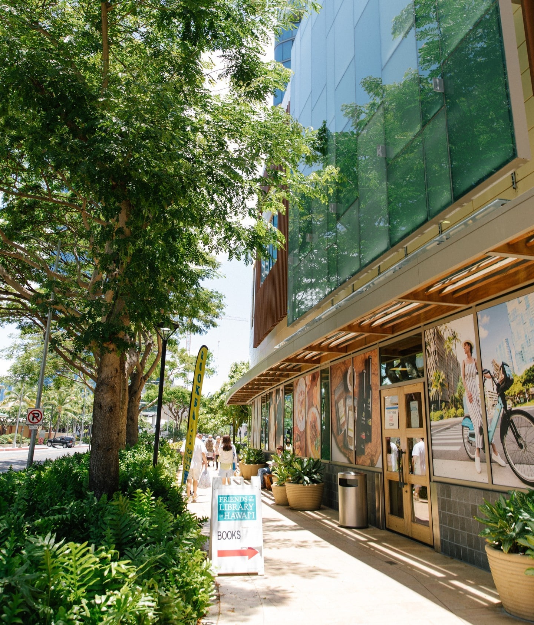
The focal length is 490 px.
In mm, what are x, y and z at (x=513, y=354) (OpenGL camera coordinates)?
(3114, -533, -6164)

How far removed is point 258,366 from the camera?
16406 millimetres

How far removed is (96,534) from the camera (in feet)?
14.7

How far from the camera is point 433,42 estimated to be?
719cm

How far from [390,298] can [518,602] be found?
364 cm

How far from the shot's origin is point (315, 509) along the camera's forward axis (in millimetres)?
11883

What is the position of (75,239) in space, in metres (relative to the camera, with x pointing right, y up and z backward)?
(-5.24, 2.00, -13.36)

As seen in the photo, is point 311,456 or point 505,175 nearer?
point 505,175

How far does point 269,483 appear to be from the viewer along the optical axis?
15438mm

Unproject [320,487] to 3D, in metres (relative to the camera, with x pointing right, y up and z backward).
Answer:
(1.32, -4.29, -11.95)

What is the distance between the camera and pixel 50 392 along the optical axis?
250 feet

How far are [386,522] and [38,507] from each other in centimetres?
650

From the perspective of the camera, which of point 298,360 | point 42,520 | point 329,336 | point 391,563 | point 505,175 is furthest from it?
point 298,360

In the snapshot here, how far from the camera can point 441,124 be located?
686 cm

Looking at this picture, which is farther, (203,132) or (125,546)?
(203,132)

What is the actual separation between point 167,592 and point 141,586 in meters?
0.64

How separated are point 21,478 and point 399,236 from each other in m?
7.77

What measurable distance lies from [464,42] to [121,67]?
19.2 ft

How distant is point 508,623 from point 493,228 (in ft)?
12.4

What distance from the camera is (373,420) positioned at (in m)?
10.2

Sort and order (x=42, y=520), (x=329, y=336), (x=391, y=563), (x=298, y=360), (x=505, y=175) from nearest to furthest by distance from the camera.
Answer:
1. (x=42, y=520)
2. (x=505, y=175)
3. (x=391, y=563)
4. (x=329, y=336)
5. (x=298, y=360)

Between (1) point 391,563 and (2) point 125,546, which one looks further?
(1) point 391,563

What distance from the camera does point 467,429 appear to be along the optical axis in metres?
7.01
